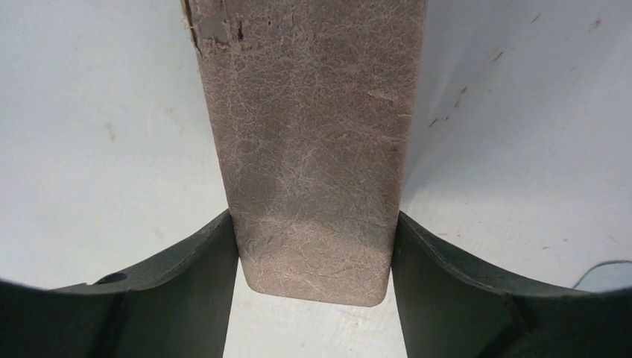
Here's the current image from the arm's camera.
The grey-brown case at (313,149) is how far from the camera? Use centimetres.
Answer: Depth: 10.4 centimetres.
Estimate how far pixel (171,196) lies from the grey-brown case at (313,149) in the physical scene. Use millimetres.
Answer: I'd say 112 millimetres.
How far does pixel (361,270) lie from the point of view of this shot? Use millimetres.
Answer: It's 131 millimetres away.
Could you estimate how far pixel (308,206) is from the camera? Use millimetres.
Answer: Looks like 117 millimetres.
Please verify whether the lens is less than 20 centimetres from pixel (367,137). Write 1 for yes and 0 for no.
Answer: 1
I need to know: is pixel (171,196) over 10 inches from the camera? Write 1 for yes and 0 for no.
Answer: 0
